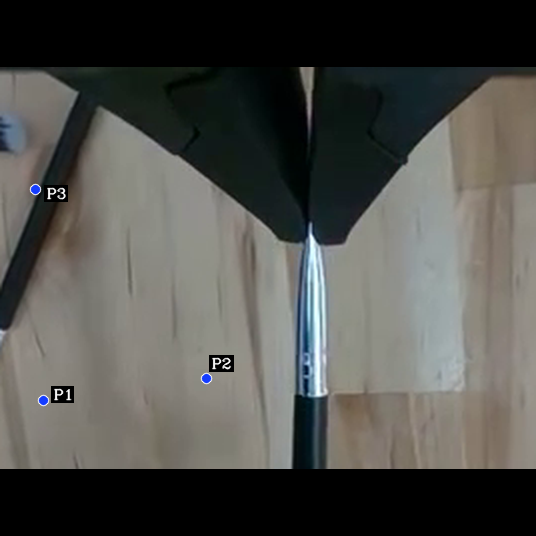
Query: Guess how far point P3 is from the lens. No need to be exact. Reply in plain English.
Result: Approximately 8 in.
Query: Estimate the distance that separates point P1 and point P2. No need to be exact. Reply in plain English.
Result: I'd say 2 in.
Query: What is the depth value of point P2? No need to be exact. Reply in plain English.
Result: Roughly 7 in.
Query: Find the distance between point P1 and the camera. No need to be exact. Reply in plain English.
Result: Roughly 8 in.
